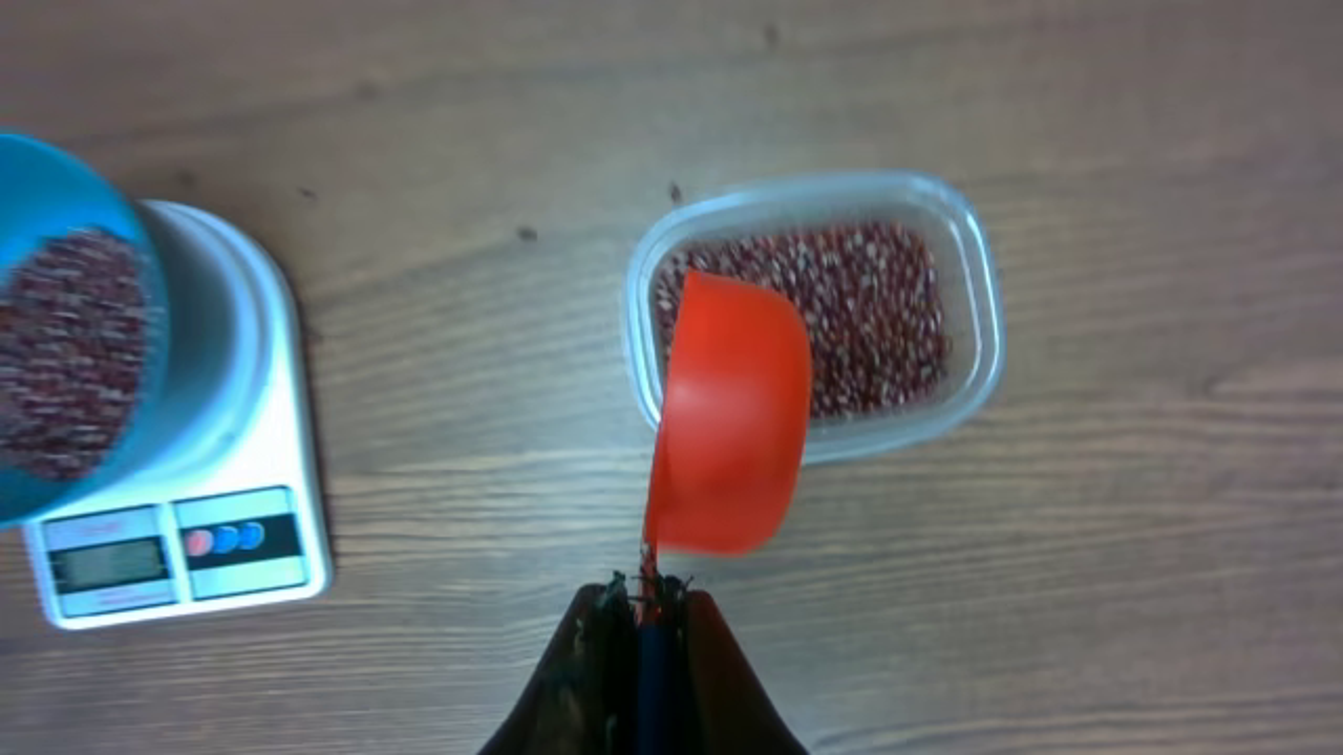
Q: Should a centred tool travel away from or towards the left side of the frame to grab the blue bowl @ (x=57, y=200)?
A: towards
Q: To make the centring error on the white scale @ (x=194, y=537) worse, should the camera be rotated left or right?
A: right
